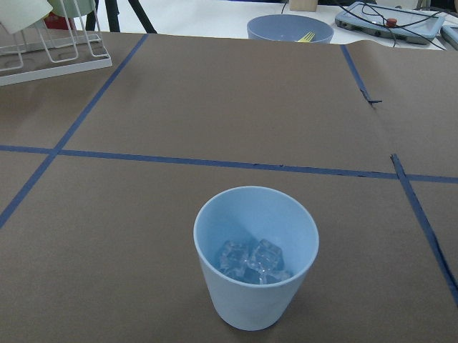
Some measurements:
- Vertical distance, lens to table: 25 centimetres
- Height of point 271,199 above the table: 8 centimetres
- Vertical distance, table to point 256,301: 6 centimetres
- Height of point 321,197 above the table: 0 centimetres
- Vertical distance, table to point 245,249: 4 centimetres
